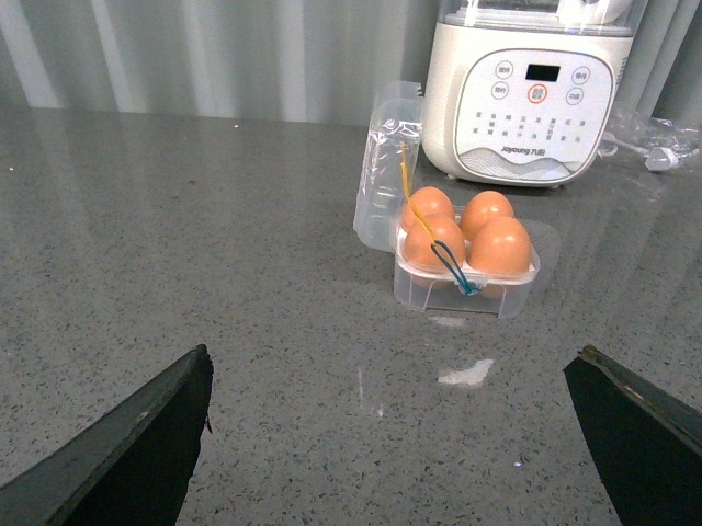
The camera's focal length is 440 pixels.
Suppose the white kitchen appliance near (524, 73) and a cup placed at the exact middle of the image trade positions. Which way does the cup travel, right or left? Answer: Right.
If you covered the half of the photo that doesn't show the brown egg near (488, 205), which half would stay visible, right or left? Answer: Right.
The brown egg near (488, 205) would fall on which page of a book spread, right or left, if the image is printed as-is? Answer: Right.
